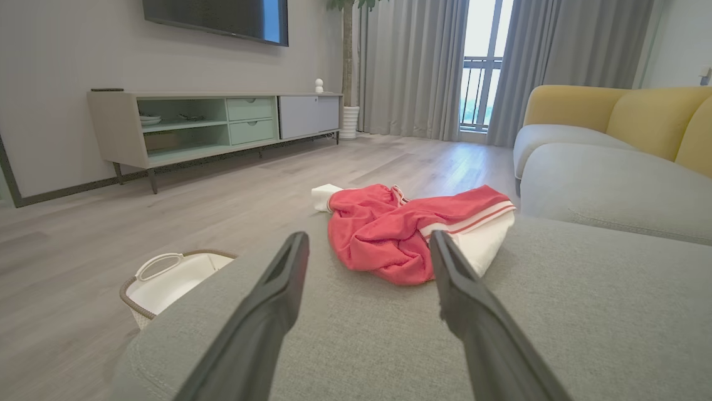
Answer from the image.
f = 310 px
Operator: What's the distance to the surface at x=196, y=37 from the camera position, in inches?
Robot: ~82.0 inches
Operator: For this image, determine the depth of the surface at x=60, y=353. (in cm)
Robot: ~67.2 centimeters
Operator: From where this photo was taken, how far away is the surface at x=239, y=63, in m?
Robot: ~2.429 meters
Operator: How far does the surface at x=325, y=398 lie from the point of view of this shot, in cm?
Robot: ~21.1 centimeters
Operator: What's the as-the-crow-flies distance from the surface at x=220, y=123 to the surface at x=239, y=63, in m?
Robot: ~0.747 meters
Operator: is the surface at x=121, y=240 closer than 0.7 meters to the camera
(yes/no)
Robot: No
